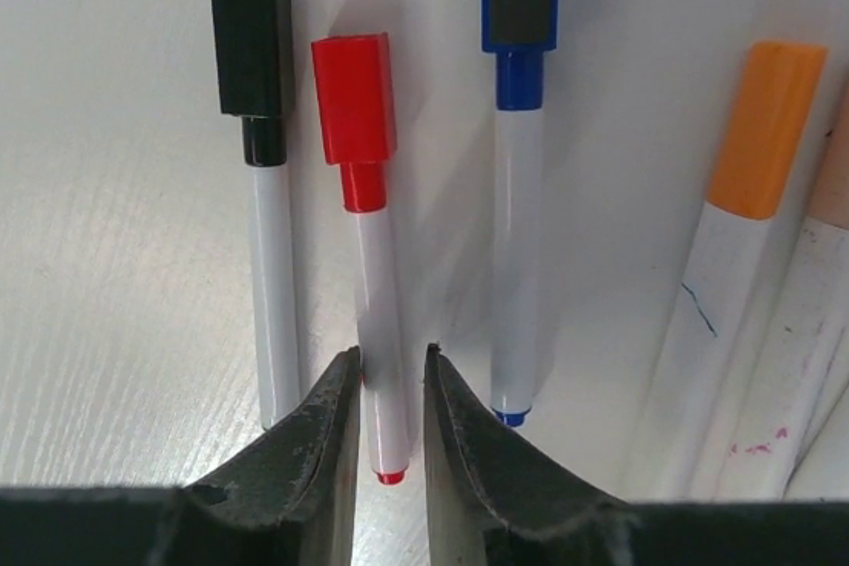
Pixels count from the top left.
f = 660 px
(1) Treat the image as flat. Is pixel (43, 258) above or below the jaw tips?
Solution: In the image, pixel (43, 258) is above the jaw tips.
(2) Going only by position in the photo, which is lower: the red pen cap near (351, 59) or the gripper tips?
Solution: The gripper tips are lower in the photo.
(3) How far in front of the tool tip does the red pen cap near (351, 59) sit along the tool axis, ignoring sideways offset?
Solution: Estimated 1.1 in.
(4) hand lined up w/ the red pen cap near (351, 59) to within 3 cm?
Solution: No
